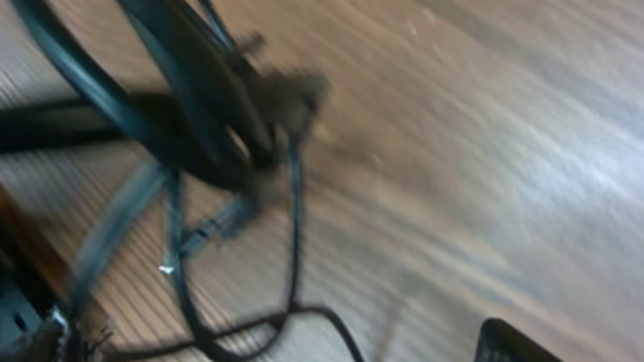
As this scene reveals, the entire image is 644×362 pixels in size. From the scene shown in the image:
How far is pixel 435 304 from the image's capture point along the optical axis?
28.3cm

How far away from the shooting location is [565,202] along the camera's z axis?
0.864 feet

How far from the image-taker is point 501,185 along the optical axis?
27.4 centimetres

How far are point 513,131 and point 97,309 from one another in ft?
0.91

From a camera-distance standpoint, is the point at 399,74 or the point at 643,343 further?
the point at 399,74

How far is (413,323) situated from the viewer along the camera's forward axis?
0.939ft

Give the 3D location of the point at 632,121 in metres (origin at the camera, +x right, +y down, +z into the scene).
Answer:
(0.138, -0.027, 0.254)

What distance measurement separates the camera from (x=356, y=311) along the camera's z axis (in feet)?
0.98

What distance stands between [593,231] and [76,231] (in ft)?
1.02

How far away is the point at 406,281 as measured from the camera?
0.29 m

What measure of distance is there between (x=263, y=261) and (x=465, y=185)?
119 mm

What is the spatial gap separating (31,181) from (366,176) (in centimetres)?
25.5

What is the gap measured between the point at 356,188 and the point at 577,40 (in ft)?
0.42

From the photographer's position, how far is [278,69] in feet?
1.06

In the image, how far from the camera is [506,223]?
27.2 cm

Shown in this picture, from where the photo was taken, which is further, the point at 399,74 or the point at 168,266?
the point at 168,266

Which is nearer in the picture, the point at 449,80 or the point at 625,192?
the point at 625,192

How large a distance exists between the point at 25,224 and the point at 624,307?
1.229 ft

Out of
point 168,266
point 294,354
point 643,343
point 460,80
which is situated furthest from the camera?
point 168,266

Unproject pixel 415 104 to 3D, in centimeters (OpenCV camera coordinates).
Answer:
(4.8, -4.0, 29.2)

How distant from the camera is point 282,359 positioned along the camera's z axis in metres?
0.31

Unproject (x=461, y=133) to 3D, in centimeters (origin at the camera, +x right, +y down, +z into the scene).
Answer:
(6.9, -2.4, 28.3)

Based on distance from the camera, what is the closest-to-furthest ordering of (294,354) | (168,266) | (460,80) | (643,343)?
(643,343) < (460,80) < (294,354) < (168,266)
